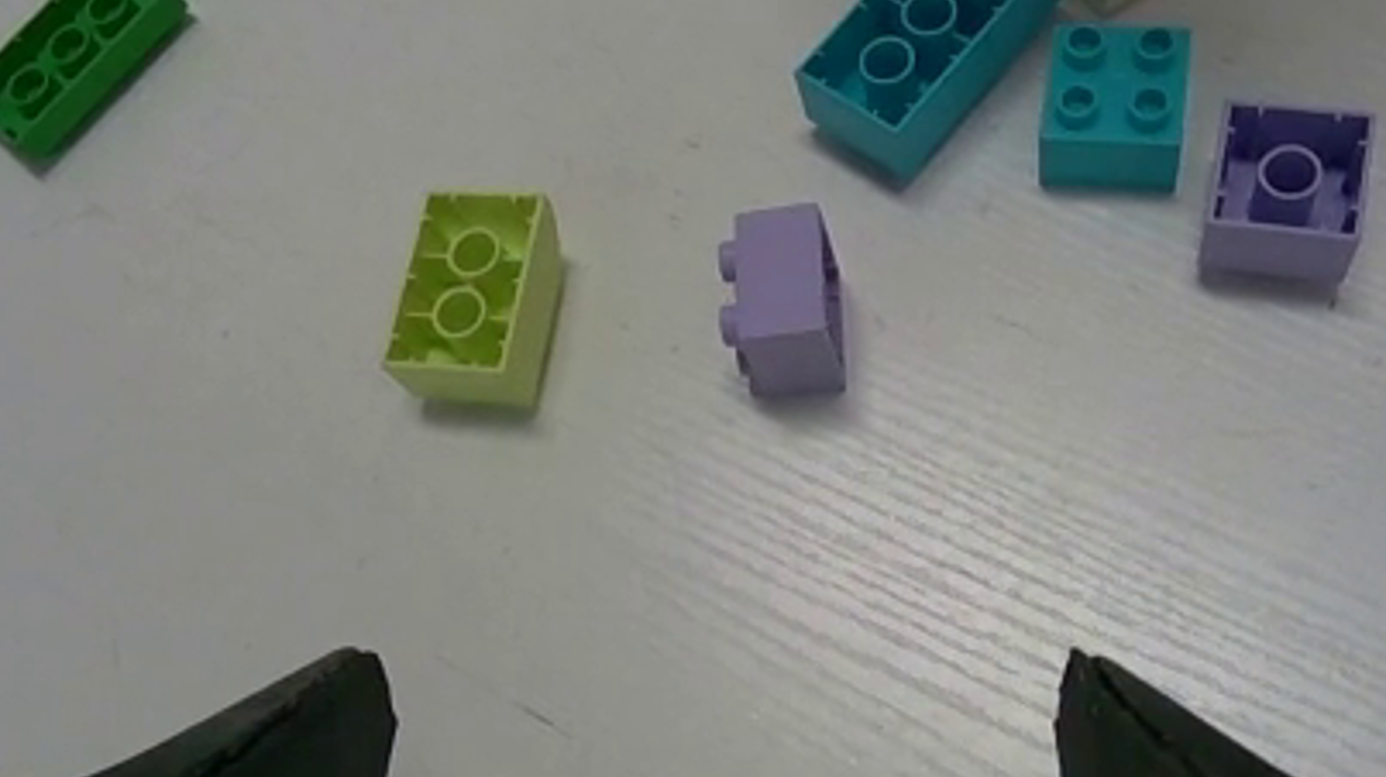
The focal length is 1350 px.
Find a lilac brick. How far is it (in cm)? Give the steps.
Position in the image: (782, 324)
Edges: (776, 212), (784, 394)
Size in pixels = √((784 - 776)² + (394 - 212)²) = 182 px
Real size ≈ 4.1 cm
Depth = focal length · real size / size in pixels = 1350 · 4.1 / 182 = 30.4 cm
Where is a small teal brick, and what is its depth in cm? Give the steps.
Position in the image: (1116, 84)
Edges: (1111, 186), (1117, 24)
Size in pixels = √((1117 - 1111)² + (186 - 24)²) = 162 px
Real size ≈ 3.7 cm
Depth = focal length · real size / size in pixels = 1350 · 3.7 / 162 = 30.8 cm
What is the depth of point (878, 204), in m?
0.33
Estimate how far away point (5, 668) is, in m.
0.34
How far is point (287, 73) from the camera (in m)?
0.38
